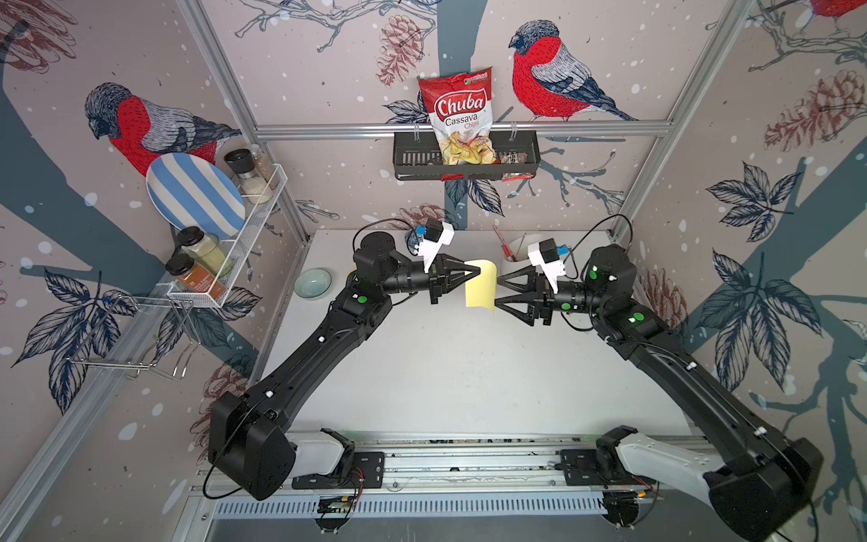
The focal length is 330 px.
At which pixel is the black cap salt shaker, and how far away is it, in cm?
(242, 163), 79.7 cm
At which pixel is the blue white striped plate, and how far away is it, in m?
(184, 191), 0.706 m
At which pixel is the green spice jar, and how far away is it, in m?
(203, 247), 0.652 m
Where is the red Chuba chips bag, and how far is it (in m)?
(458, 103), 0.809 m
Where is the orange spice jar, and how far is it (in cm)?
(182, 267), 59.9 cm
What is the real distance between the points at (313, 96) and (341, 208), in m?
0.399
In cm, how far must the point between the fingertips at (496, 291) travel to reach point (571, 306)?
13.6
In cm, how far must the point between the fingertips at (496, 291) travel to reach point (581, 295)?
15.1
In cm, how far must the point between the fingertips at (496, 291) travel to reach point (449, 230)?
16.0
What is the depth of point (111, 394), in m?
0.522
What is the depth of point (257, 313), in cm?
99.7
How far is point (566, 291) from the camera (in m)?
0.583
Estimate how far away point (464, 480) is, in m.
0.737
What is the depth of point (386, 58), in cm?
83.6
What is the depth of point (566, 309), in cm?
59.1
